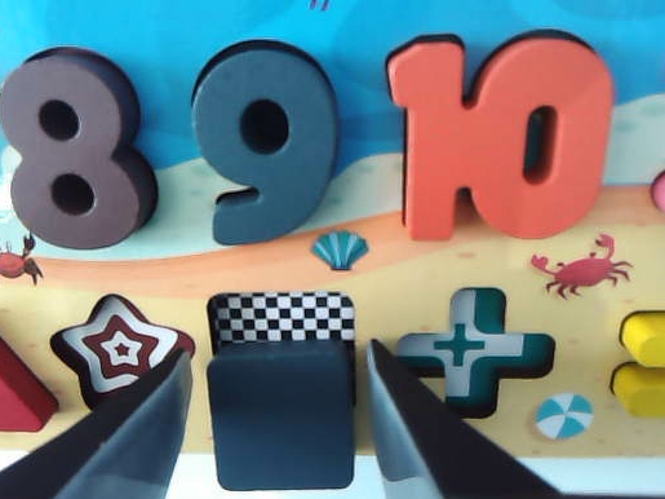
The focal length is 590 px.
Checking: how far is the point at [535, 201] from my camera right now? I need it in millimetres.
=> 124
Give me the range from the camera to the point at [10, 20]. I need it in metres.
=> 0.119
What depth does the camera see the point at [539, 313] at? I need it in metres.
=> 0.141
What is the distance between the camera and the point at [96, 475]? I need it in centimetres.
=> 7.3
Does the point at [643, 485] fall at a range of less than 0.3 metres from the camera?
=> yes
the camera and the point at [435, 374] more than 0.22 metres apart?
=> no
